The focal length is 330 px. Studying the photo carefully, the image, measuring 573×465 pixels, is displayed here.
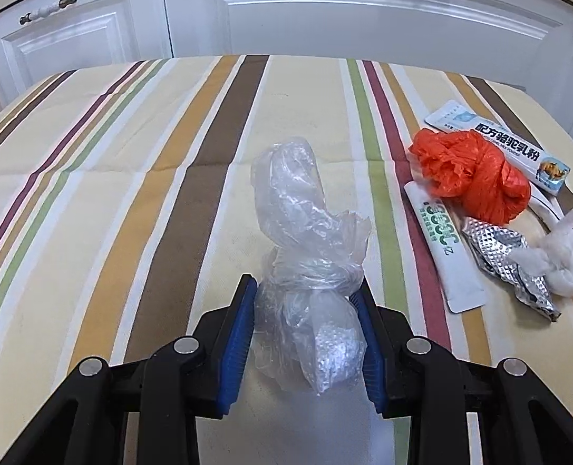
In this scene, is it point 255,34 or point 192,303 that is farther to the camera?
point 255,34

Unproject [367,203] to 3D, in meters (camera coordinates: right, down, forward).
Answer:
(0.050, -0.018, 0.198)

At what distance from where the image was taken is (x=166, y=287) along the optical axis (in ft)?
0.537

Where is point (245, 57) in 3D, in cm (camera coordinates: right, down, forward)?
(-5.4, -21.4, 35.9)

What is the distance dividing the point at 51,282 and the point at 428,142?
0.840 feet

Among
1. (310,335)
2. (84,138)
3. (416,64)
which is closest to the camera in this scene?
(310,335)

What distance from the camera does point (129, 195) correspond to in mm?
208

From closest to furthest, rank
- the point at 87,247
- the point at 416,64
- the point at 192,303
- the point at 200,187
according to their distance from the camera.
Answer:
the point at 192,303, the point at 87,247, the point at 200,187, the point at 416,64

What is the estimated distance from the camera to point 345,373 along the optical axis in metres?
0.092

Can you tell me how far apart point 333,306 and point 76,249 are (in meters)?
0.170

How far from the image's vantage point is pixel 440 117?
0.256m

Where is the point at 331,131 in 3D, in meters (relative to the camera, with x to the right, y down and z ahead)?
(0.036, -0.081, 0.250)

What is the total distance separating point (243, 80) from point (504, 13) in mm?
477

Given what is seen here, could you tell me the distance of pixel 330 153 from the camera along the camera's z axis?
23.1cm

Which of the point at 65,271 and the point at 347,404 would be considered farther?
the point at 65,271

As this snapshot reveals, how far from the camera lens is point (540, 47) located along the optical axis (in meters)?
0.409

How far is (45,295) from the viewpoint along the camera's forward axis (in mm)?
157

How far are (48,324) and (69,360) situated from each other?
29 millimetres

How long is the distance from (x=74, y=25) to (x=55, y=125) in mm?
234

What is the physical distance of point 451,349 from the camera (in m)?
0.136

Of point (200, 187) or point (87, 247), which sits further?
point (200, 187)

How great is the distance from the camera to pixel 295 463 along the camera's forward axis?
11.0cm

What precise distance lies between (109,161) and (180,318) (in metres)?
0.158
